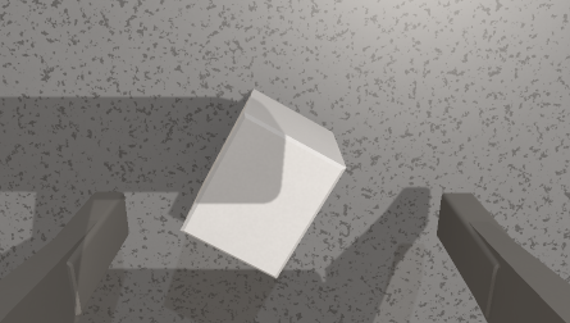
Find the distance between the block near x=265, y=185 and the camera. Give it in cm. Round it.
12 centimetres
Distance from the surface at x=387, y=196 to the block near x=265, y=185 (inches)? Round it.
2 inches
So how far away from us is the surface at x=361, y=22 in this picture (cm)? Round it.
14 centimetres
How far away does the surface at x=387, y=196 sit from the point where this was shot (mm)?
160 millimetres
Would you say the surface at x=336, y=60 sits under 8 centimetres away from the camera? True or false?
false
